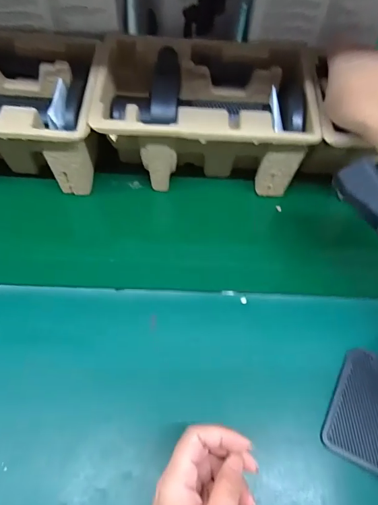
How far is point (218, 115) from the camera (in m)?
0.39
